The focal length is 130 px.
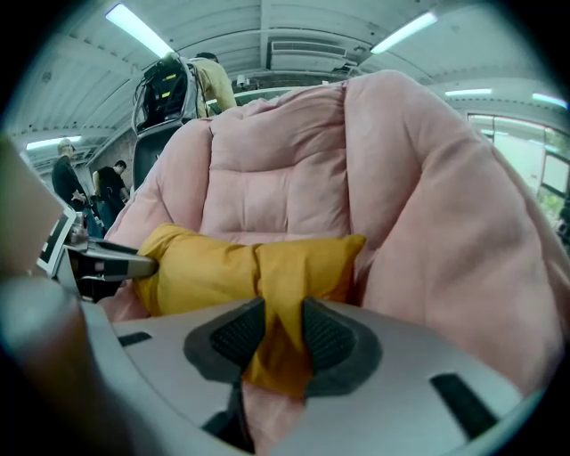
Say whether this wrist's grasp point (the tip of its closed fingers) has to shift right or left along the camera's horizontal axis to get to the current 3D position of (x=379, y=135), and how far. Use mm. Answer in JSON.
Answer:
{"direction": "right", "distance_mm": 131}

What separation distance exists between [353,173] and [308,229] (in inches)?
4.59

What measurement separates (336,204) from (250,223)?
6.97 inches

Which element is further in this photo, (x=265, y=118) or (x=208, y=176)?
(x=208, y=176)

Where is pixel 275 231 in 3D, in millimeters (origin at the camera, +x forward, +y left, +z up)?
(272, 21, -3)

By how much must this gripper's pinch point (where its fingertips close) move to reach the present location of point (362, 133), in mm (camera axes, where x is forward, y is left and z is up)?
(62, -126, 205)

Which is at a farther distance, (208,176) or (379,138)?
(208,176)

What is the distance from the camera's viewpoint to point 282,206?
255 mm

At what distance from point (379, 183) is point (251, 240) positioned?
0.248 metres

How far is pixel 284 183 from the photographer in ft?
0.852

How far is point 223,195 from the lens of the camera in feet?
0.971

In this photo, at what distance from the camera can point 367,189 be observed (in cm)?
16.1

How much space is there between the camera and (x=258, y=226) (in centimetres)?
28.2

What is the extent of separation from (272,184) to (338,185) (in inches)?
5.22

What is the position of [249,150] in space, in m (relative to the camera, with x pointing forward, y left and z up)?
(0.270, 0.081, 0.178)

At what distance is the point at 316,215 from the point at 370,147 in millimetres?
131

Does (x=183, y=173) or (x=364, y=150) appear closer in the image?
(x=364, y=150)

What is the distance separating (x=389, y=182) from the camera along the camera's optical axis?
132mm

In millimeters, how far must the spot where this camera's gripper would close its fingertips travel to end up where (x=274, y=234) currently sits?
172

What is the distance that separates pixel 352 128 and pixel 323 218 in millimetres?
174

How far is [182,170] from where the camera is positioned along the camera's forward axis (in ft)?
0.901

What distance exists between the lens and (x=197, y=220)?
307 millimetres

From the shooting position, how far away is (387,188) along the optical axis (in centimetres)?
13.5

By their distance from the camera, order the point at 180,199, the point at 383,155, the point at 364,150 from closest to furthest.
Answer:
1. the point at 383,155
2. the point at 364,150
3. the point at 180,199

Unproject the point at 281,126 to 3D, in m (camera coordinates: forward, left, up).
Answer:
(0.236, 0.009, 0.210)

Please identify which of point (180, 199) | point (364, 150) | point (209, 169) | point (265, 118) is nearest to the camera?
point (364, 150)
